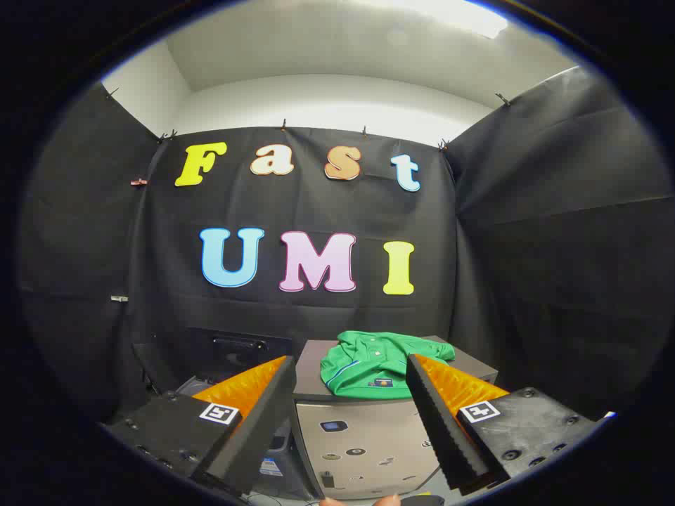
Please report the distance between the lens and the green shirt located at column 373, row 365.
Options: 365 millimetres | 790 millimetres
365 millimetres
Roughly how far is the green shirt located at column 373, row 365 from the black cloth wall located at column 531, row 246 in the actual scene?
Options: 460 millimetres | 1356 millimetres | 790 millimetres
790 millimetres
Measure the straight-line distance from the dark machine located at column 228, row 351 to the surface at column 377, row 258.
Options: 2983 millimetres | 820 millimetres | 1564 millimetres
820 millimetres
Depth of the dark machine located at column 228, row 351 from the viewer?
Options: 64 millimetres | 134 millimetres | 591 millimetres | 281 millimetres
591 millimetres
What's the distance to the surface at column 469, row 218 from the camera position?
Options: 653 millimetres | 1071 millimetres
1071 millimetres
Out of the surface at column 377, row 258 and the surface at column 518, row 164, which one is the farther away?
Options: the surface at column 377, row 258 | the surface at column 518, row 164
the surface at column 377, row 258
